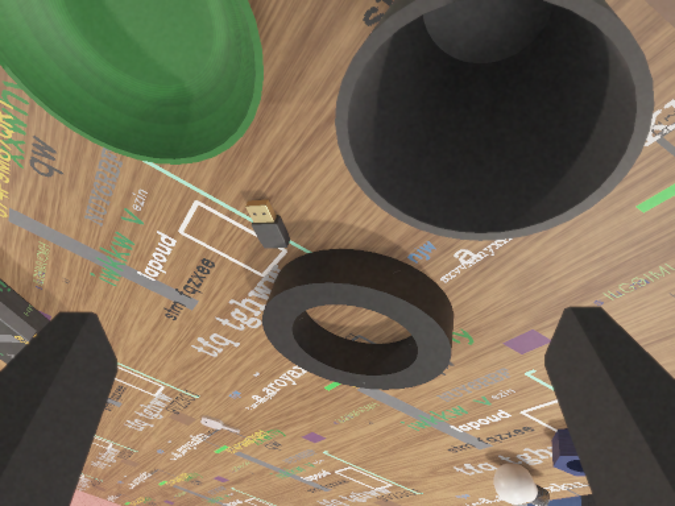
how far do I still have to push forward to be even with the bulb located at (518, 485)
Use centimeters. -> 12.3 centimeters
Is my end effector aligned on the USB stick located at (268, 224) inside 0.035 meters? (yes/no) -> No
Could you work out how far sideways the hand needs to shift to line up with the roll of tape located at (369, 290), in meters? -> Right: 0.019 meters
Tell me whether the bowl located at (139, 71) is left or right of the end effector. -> Left
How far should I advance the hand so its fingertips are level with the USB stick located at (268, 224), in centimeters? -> 14.3 centimeters
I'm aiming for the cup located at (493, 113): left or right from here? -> Right
